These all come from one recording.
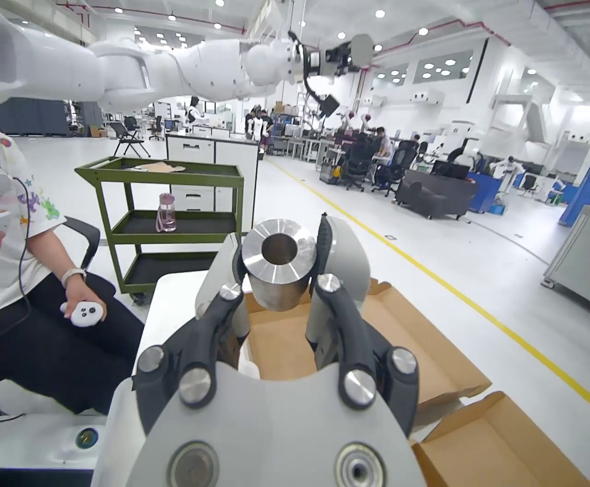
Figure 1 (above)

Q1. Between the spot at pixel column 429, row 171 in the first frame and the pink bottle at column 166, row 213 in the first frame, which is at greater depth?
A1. the spot at pixel column 429, row 171 in the first frame

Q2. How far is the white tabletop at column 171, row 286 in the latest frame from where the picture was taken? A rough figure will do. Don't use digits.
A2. sixty-one centimetres

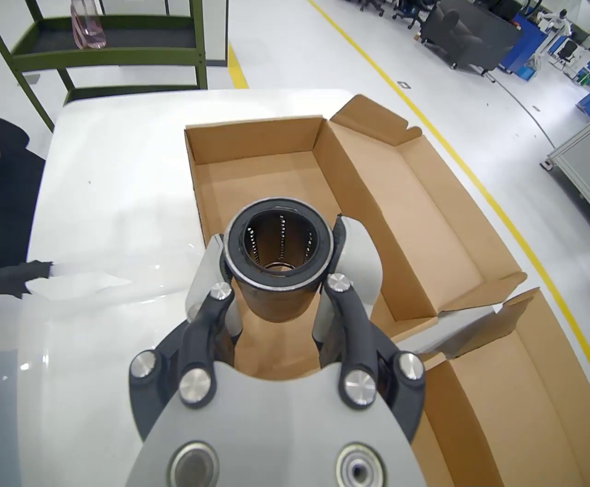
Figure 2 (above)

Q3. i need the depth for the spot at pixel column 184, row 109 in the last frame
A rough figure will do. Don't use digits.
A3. forty centimetres

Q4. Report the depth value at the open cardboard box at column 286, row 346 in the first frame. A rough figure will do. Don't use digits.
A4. forty-seven centimetres

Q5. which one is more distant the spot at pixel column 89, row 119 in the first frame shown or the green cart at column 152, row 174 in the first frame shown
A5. the spot at pixel column 89, row 119 in the first frame shown

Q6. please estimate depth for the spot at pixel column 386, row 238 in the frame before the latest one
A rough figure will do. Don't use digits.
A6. two hundred forty-one centimetres

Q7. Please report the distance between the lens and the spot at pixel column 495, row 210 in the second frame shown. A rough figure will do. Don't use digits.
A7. one hundred thirty-two centimetres

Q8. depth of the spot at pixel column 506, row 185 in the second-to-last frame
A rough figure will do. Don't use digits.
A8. three hundred sixty-seven centimetres

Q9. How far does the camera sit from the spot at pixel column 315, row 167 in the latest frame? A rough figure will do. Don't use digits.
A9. thirty-seven centimetres

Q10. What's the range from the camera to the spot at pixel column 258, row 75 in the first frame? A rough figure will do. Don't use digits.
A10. forty-seven centimetres

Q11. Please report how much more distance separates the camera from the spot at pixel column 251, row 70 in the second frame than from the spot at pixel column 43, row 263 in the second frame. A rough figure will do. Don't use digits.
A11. one hundred forty-four centimetres

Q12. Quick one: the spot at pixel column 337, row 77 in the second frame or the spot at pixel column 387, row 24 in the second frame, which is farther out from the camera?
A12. the spot at pixel column 387, row 24 in the second frame

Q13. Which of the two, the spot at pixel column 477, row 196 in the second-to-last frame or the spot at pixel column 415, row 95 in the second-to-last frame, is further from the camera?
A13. the spot at pixel column 415, row 95 in the second-to-last frame

